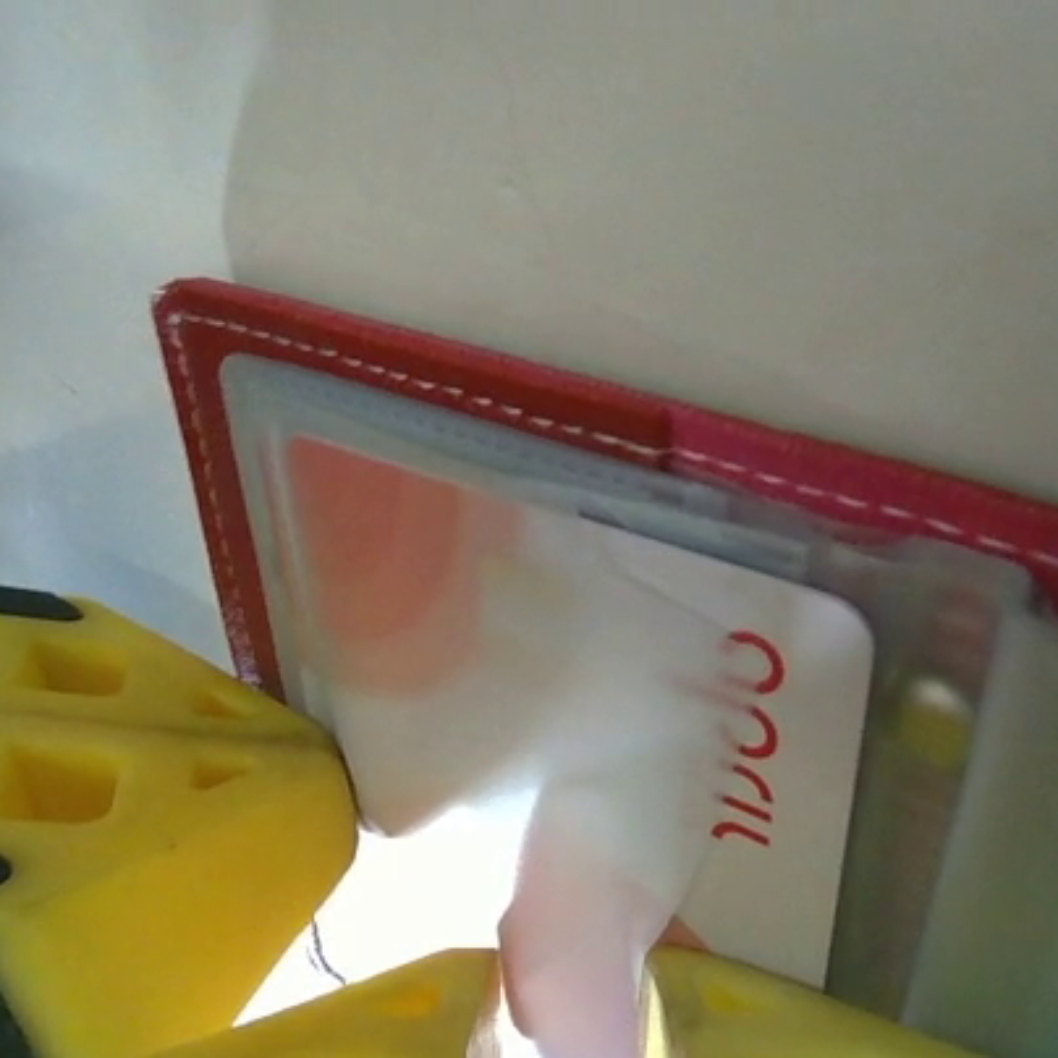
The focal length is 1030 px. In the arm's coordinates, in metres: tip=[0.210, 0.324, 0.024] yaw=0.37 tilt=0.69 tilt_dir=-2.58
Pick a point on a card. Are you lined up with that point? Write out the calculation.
Card: pixel (763, 786)
Going straight down, the gripper lands at: (605, 964)
Error right in the picture ≈ 0.013 m
Error up in the picture ≈ 0.029 m
Picture right, in the arm's axes = (cos(yaw), sin(yaw)) = (cos(0.37), sin(0.37)) = (0.932, 0.362)
Picture up, in the arm's axes = (-sin(yaw), cos(yaw)) = (-0.362, 0.932)
Move = error right * picture right + error up * picture up = 0.013 * (0.932, 0.362) + 0.029 * (-0.362, 0.932) = (0.002, 0.032) m
New position = tip + move = (0.210, 0.324) + (0.002, 0.032) = (0.212, 0.356) m
Length of the move = sqrt(0.002^2 + 0.032^2) = 0.032 m
Lined up (within 0.02 m)? 0.032 >= 0.02, so no
